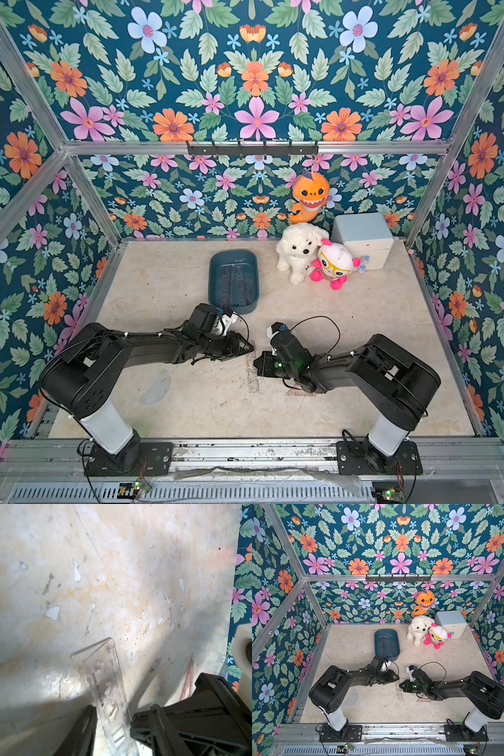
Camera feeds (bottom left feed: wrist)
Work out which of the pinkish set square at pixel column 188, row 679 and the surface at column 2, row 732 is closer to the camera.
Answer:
The surface at column 2, row 732
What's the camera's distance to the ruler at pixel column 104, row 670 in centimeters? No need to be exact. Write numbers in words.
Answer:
Ten centimetres
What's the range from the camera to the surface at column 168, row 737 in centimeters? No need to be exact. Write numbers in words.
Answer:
Seven centimetres
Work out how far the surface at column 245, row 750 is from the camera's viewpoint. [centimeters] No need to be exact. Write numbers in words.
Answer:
Ten centimetres
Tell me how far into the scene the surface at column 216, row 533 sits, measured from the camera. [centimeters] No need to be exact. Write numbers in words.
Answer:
Twenty-six centimetres
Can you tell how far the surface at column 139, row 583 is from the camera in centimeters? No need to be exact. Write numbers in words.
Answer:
Twelve centimetres
